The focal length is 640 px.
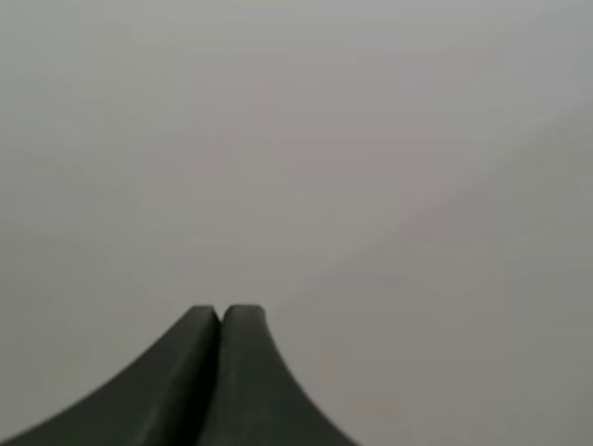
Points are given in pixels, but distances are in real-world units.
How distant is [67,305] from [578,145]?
0.907 ft

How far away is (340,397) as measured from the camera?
362 millimetres

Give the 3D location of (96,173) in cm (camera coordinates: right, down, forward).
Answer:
(-9.3, -2.4, 29.9)

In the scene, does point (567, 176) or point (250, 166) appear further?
point (567, 176)

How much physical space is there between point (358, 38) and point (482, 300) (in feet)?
0.529

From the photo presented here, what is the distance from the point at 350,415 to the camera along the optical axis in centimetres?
36.7

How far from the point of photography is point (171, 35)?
0.287 metres

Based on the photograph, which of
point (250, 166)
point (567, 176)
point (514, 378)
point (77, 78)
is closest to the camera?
point (77, 78)

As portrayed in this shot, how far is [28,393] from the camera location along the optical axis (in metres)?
0.324

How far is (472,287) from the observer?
0.357 metres

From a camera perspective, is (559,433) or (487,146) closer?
(487,146)

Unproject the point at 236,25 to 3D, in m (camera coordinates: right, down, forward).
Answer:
(-0.028, -0.092, 0.291)

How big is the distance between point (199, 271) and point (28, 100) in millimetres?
114

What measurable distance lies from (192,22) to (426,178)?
14.1cm

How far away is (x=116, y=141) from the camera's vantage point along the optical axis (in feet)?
0.973

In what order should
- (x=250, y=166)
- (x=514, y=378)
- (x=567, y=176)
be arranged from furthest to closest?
(x=514, y=378)
(x=567, y=176)
(x=250, y=166)

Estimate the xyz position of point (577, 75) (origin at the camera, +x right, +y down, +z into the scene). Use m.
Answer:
(0.147, -0.077, 0.329)

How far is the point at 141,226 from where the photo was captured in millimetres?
311

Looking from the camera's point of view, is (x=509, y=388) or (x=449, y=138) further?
(x=509, y=388)

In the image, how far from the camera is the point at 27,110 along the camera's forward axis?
284mm

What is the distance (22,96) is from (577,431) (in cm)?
36.5

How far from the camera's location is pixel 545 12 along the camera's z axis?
0.316 meters

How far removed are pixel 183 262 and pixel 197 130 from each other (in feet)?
0.219
